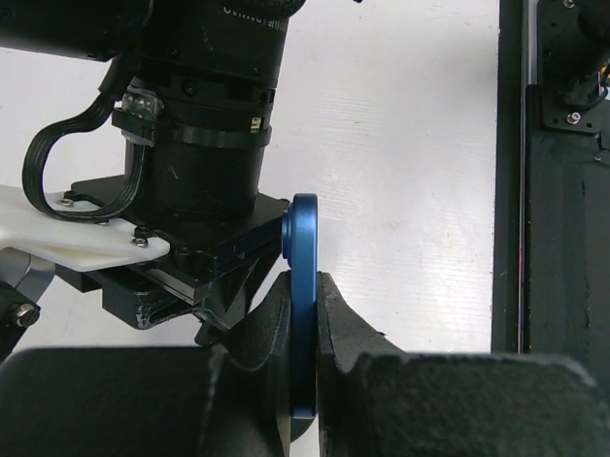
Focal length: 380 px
**Along the viewing direction, how far away is the spot at (x=301, y=442)?**
about 37.4 centimeters

**Next, the distance between the spot at (x=370, y=317) and the spot at (x=214, y=222).**
about 28.4 centimeters

**In terms of distance to the camera, which is greater: the spot at (x=214, y=222) or the spot at (x=561, y=251)?**
the spot at (x=561, y=251)

**Give the depth of the spot at (x=370, y=317) relative to the camera.**
about 40.3 centimeters

**From the camera, how far is the spot at (x=113, y=27)?**
about 11.0 centimeters

**Camera distance of the spot at (x=23, y=428)?**
about 3.0 centimeters

